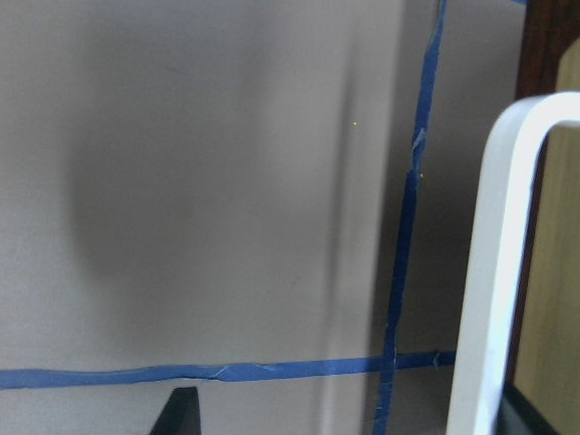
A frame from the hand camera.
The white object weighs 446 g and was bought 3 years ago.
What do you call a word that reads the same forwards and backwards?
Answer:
A palindrome
Could you estimate how far the spot at [495, 287] is from the camera, in inches? Digits only.
Answer:
5.1
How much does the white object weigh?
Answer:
446 g
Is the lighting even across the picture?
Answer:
No, soft shadows fall across the grey surface, making some parts darker than others.
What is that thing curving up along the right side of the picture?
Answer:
It is a smooth white object with a rounded corner, but I can't tell exactly what it is.
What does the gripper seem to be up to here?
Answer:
It seems to be reaching for or holding a white, rounded-edged object, though the exact task isn't clear.
how far is the surface at [95, 384] from the surface at [373, 255] in real life
Measure in inches. Digits only.
Answer:
6.7
how far is the spot at [495, 287] from the surface at [321, 214] in real life
Measure in inches. Digits only.
Answer:
5.9
